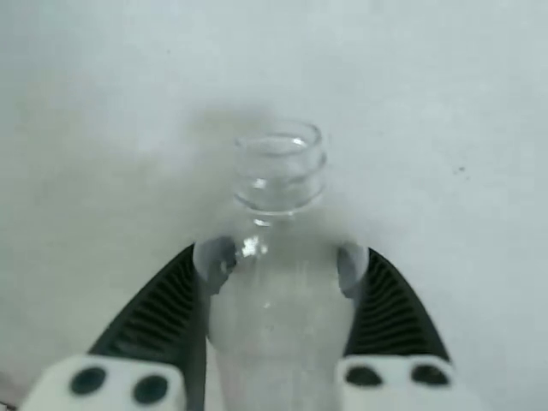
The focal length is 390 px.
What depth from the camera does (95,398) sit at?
0.069 m

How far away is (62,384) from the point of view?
2.82 inches

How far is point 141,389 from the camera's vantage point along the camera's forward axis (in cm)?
7.3

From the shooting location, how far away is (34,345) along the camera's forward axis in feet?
0.447

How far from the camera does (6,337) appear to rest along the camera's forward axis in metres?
0.133

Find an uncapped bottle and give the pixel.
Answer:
(278, 171)

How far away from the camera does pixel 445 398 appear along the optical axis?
0.235ft
